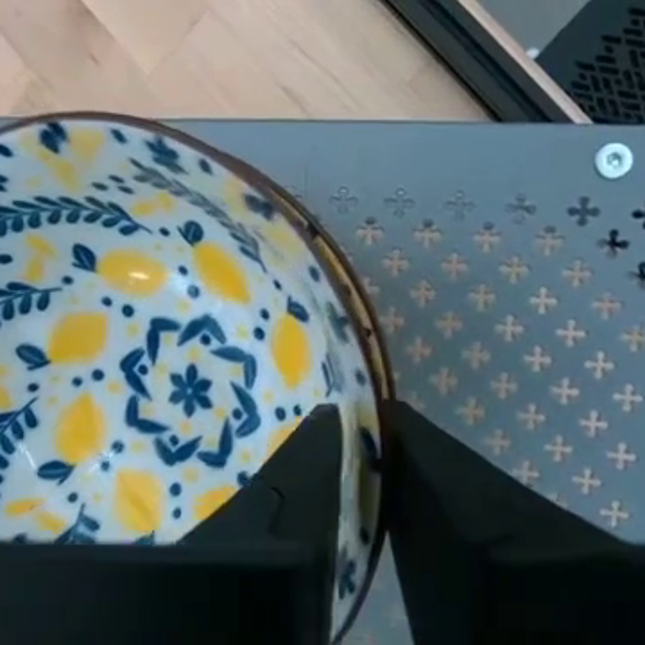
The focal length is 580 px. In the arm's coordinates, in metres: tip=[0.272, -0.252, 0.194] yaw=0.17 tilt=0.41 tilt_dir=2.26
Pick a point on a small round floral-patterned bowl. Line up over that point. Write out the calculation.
Small round floral-patterned bowl: at (113, 328)
Going straight down, the gripper lands at: (399, 360)
Offset right in the image ~ -0.062 m
Offset up in the image ~ 0.018 m
Image right, in the arm's axes = (cos(yaw), sin(yaw)) = (cos(0.17), sin(0.17)) = (0.986, 0.169)
Image up, in the arm's axes = (-sin(yaw), cos(yaw)) = (-0.169, 0.986)
Move = offset right * image right + offset up * image up = -0.062 * (0.986, 0.169) + 0.018 * (-0.169, 0.986) = (-0.064, 0.007) m
New position = tip + move = (0.272, -0.252) + (-0.064, 0.007) = (0.208, -0.245) m
Distance to move = sqrt((-0.064)**2 + 0.007**2) = 0.064 m
Lined up before moving (within 0.02 m)? 0.064 >= 0.02, so no
